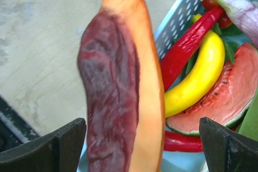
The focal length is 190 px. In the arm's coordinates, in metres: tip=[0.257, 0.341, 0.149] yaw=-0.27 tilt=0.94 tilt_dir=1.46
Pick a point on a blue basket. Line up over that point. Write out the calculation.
Blue basket: at (179, 15)
Going straight down, the gripper lands at: (148, 118)
Gap right in the picture ~ 0.028 m
Gap up in the picture ~ 0.113 m
Picture right, in the arm's axes = (cos(yaw), sin(yaw)) = (cos(-0.27), sin(-0.27)) = (0.964, -0.267)
Picture up, in the arm's axes = (-sin(yaw), cos(yaw)) = (0.267, 0.964)
Move = gap right * picture right + gap up * picture up = 0.028 * (0.964, -0.267) + 0.113 * (0.267, 0.964) = (0.057, 0.101) m
Goal = tip + move = (0.257, 0.341) + (0.057, 0.101) = (0.314, 0.442) m
Length of the move = sqrt(0.057**2 + 0.101**2) = 0.116 m
Lined up before moving (within 0.02 m)? 0.116 >= 0.02, so no
